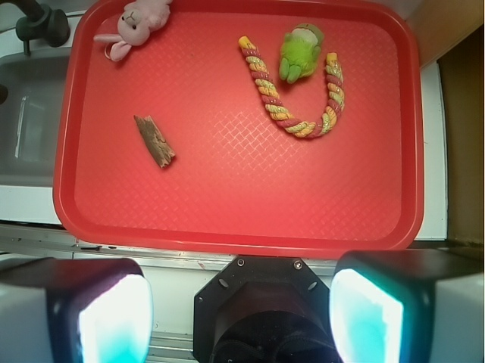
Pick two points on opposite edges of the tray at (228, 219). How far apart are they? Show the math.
Physical size: about 41.5 cm
Edges: (60, 129), (421, 129)
Size in pixels = 421 - 60 = 361 px
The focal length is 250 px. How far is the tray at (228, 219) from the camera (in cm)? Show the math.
Distance from the camera = focal length * physical size / size in pixels = 250 * 41.5 / 361 = 28.7 cm
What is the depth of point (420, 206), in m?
0.263
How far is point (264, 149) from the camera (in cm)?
28.4
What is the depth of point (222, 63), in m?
0.292
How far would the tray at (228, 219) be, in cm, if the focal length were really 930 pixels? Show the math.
Distance from the camera = focal length * physical size / size in pixels = 930 * 41.5 / 361 = 106.9 cm
